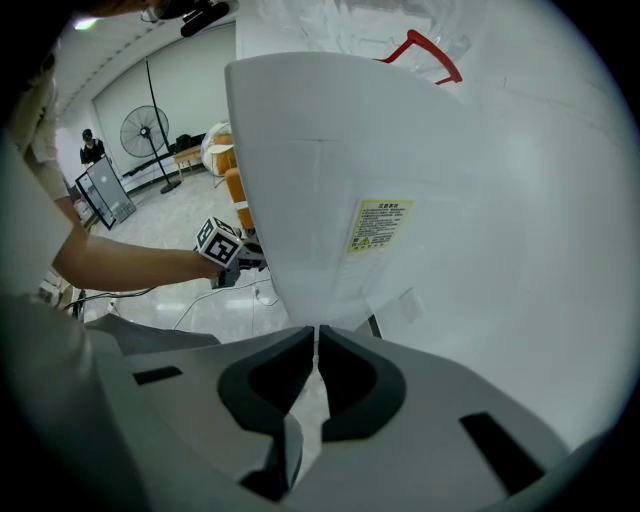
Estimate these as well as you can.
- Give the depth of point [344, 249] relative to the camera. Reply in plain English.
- The depth of point [344, 249] is 168 millimetres.
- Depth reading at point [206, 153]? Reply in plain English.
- From where the picture was taken, point [206, 153] is about 1648 millimetres away.
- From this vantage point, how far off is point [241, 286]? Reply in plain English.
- In camera coordinates, point [241, 286] has a depth of 880 millimetres.
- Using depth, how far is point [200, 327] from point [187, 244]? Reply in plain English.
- The Euclidean distance from point [200, 327] to point [187, 244] measures 797 millimetres.
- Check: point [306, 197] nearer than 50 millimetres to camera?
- no
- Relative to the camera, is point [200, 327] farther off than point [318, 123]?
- yes
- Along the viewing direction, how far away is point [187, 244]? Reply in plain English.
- Point [187, 244] lies at roughly 1078 millimetres from the camera.
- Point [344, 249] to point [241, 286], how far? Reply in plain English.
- From point [344, 249] to point [241, 286] it is 914 millimetres.
